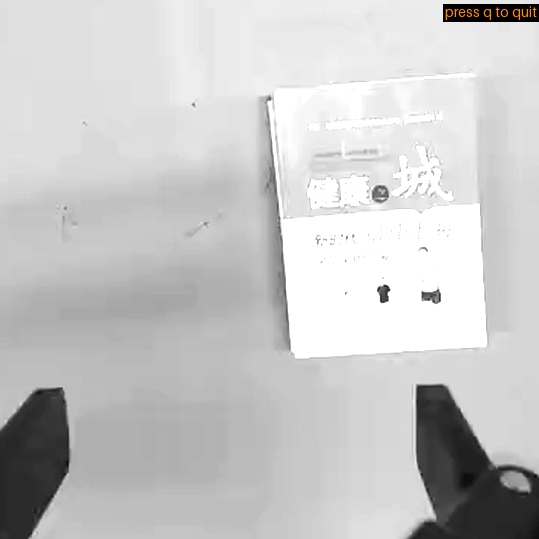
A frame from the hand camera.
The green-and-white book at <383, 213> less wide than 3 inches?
nope
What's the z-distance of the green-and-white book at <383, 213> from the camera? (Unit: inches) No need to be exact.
The camera is 20 inches from the green-and-white book at <383, 213>.
